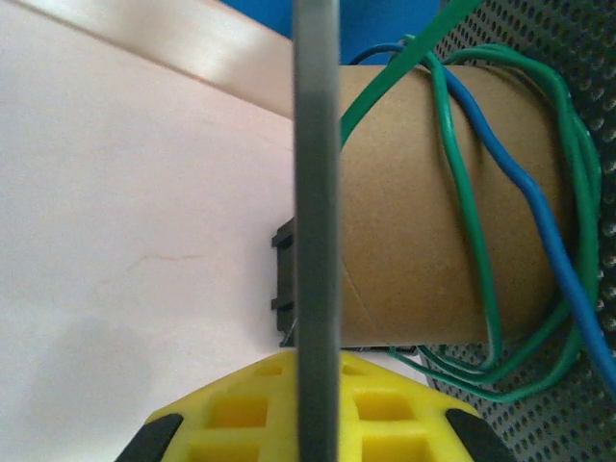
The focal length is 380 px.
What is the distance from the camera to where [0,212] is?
36.4cm

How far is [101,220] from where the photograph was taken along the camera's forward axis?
415 millimetres

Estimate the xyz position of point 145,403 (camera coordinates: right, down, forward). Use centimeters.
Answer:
(-16.2, 17.2, 37.3)

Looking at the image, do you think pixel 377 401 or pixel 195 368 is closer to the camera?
pixel 377 401

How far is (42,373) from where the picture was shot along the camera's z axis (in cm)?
33.6

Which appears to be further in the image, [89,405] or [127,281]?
[127,281]

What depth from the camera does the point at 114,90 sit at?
48.5 centimetres

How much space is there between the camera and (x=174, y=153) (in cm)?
50.2

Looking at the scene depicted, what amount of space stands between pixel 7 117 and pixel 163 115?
0.564ft

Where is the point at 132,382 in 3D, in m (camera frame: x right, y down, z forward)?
(-0.176, 0.152, 0.374)

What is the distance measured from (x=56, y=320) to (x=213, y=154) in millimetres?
285

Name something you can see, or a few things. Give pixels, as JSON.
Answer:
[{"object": "cables", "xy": [473, 231]}]

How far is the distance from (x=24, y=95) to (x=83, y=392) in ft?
1.073

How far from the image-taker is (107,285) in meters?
0.394

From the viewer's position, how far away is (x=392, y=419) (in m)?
0.071

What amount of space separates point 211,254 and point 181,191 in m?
0.091

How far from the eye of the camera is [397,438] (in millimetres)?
59

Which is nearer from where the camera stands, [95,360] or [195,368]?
[95,360]
